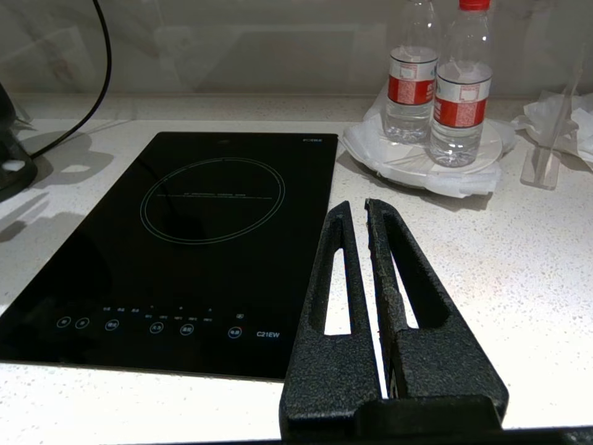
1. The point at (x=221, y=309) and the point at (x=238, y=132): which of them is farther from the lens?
the point at (x=238, y=132)
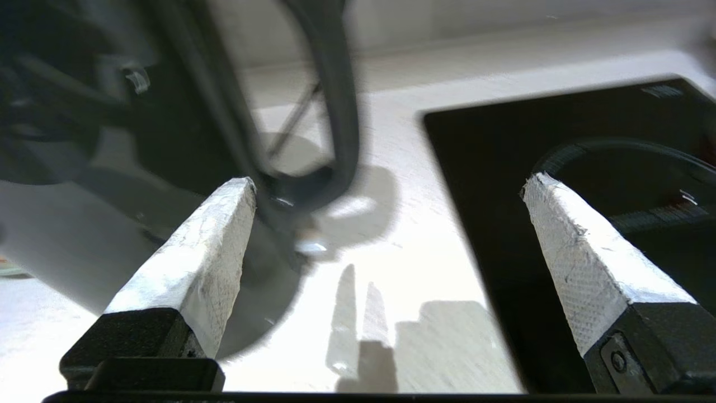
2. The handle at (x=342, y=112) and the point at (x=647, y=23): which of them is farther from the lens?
the point at (x=647, y=23)
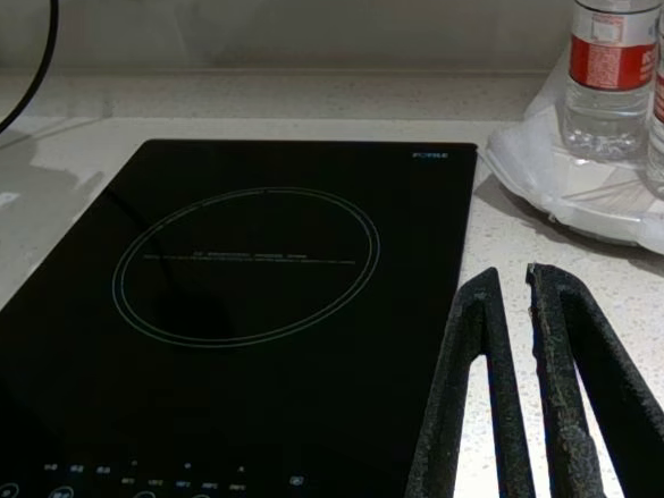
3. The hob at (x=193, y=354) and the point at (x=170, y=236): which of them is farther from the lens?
the point at (x=170, y=236)
